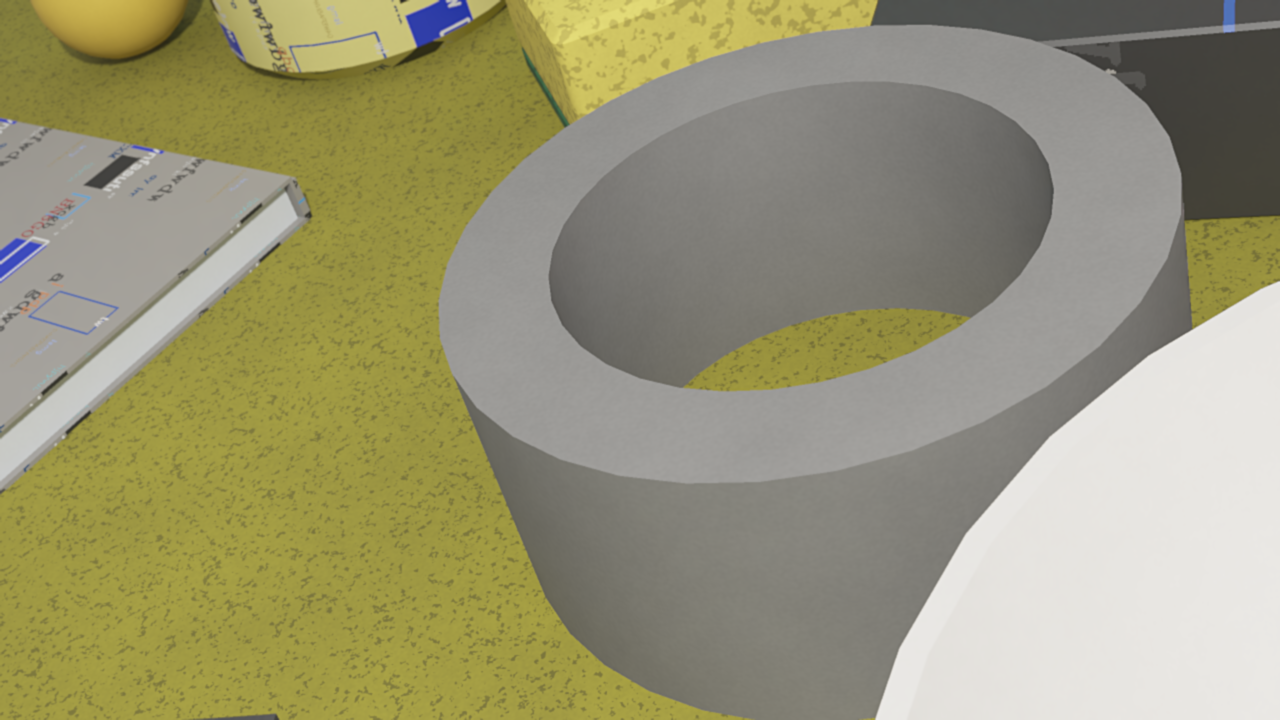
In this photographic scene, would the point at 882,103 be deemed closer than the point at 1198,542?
No

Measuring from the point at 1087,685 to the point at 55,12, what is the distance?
0.360 metres

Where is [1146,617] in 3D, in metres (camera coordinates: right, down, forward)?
(0.057, 0.029, 0.199)

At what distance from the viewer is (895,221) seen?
0.305 m

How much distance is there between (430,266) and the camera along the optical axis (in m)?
0.367

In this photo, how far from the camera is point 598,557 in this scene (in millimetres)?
245

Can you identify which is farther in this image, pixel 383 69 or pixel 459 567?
pixel 383 69

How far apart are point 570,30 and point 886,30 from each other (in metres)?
0.079

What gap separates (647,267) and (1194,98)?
97mm

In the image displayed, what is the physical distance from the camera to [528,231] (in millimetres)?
279

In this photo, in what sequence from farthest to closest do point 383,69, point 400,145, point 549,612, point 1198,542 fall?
point 383,69, point 400,145, point 549,612, point 1198,542

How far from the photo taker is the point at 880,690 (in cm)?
24.5

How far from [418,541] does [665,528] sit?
0.268 feet

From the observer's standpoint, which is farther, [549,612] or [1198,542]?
[549,612]

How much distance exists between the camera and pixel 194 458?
1.105 ft

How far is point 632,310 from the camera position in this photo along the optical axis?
29.9 centimetres

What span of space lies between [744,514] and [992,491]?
32 millimetres

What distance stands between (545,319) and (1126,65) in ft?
0.369

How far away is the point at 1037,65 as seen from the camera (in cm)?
27.8

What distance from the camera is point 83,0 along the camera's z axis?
458 millimetres

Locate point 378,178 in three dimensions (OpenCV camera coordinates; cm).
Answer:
(-5.9, -4.1, 40.1)

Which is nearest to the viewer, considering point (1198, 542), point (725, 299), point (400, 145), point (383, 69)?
point (1198, 542)

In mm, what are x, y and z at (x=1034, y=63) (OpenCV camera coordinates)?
(62, -47, 279)
